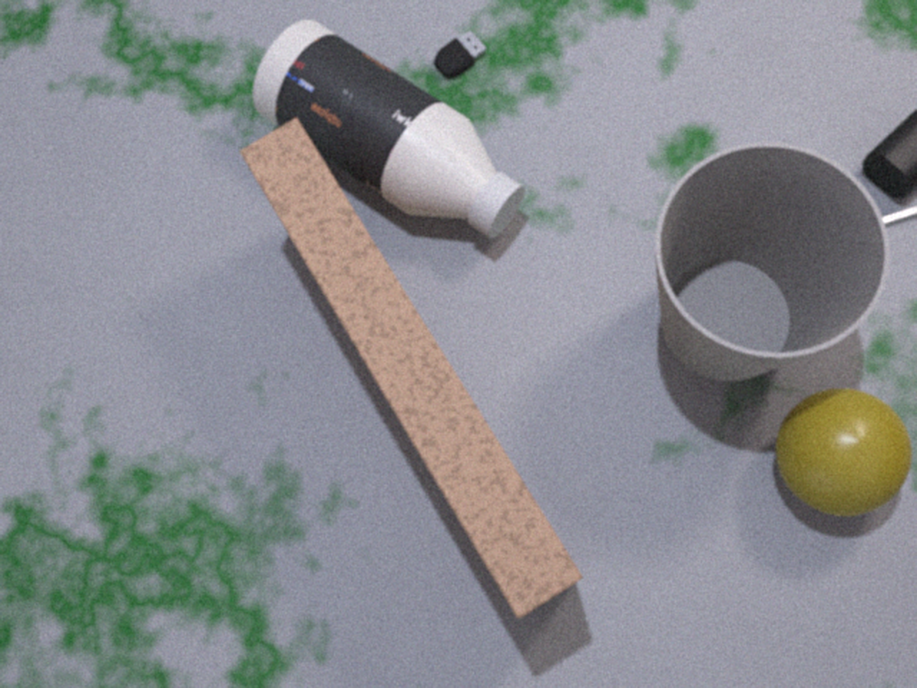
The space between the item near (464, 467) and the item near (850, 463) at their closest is 0.10 meters.
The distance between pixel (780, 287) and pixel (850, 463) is 0.11 meters.
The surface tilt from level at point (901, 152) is 1°.
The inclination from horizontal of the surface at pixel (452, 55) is 1°.
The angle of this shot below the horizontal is 74°.
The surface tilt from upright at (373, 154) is 47°.
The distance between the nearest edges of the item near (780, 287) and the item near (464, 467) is 0.09 meters.
